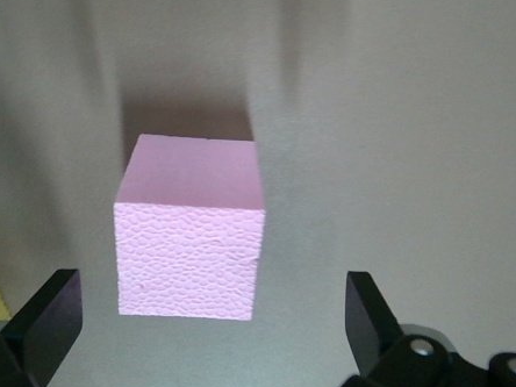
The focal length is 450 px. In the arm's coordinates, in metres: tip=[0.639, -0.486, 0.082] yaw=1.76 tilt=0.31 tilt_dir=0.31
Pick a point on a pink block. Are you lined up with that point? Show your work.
Pink block: pixel (190, 200)
Going straight down, the gripper lands at: (214, 251)
Offset right in the picture ≈ -0.009 m
Offset up in the picture ≈ 0.023 m
Picture right, in the arm's axes = (cos(yaw), sin(yaw)) = (cos(1.76), sin(1.76)) = (-0.188, 0.982)
Picture up, in the arm's axes = (-sin(yaw), cos(yaw)) = (-0.982, -0.188)
Move = offset right × picture right + offset up × picture up = -0.009 × (-0.188, 0.982) + 0.023 × (-0.982, -0.188) = (-0.021, -0.013) m
Goal = tip + move = (0.639, -0.486) + (-0.021, -0.013) = (0.618, -0.499) m
Distance to move = √((-0.021)² + (-0.013)²) = 0.025 m
Lined up (within 0.02 m)? 0.025 ≥ 0.02, so no
